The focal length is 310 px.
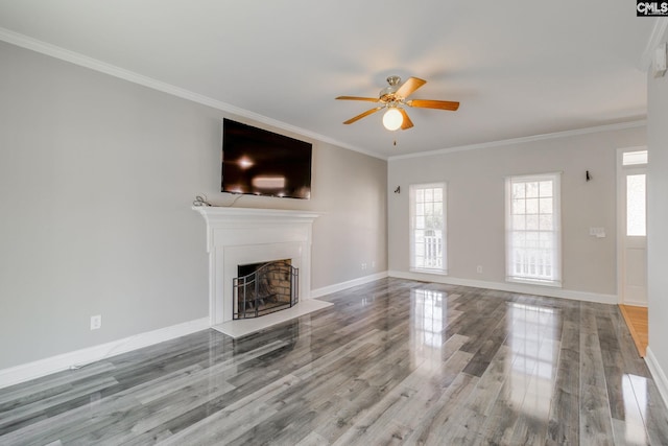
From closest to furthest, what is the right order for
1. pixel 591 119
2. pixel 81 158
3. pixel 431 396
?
pixel 431 396 < pixel 81 158 < pixel 591 119

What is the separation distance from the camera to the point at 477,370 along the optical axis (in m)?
2.65

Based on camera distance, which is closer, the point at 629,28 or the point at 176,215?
the point at 629,28

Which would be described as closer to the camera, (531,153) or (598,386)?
(598,386)

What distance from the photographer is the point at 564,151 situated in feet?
16.5

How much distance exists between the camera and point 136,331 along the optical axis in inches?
122

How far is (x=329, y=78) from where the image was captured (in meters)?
3.14

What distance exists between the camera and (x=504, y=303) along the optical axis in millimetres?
4715

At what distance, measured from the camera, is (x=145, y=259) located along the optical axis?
317 centimetres

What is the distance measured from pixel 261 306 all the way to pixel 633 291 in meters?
5.41

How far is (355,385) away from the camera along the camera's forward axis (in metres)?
2.41

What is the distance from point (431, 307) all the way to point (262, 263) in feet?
8.22

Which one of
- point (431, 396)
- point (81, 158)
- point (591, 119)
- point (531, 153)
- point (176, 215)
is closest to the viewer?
point (431, 396)

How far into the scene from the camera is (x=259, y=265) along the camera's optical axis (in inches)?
166

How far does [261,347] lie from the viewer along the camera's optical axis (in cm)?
312

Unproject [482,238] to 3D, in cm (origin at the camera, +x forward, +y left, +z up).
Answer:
(579, -278, -29)

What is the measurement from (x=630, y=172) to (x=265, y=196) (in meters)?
5.33

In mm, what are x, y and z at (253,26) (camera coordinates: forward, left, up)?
(2340, 611, 1483)

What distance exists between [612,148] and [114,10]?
627cm

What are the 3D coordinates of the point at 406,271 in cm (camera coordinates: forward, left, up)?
(672, -157, -104)

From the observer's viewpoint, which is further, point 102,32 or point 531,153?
point 531,153

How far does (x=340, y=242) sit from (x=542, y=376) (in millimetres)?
3620

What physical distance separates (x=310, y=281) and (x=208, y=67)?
3.29m
